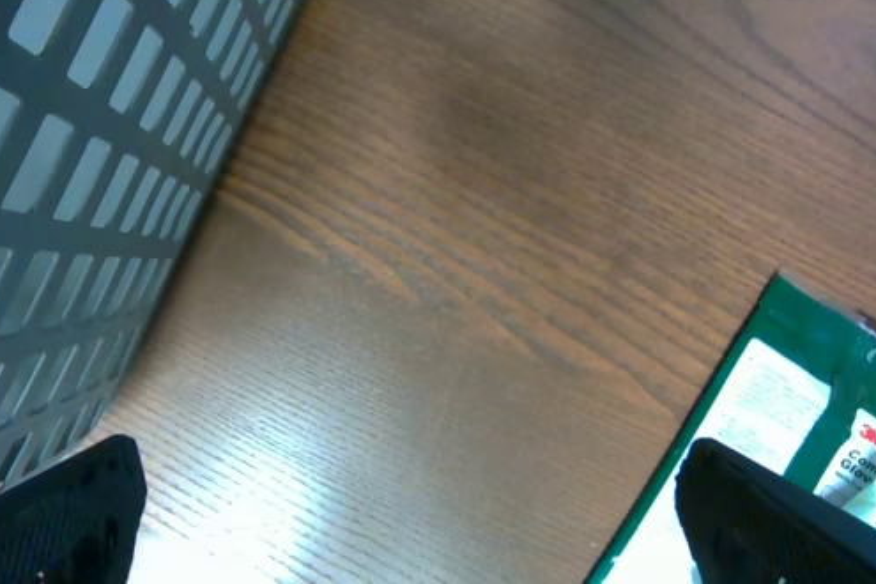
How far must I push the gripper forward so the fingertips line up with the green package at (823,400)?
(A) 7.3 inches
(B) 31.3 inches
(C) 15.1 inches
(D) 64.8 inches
(A) 7.3 inches
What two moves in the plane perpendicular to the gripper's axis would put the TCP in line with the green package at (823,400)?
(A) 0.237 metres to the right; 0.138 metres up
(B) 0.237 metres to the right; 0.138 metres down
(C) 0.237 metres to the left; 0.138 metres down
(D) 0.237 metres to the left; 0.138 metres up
(B) 0.237 metres to the right; 0.138 metres down
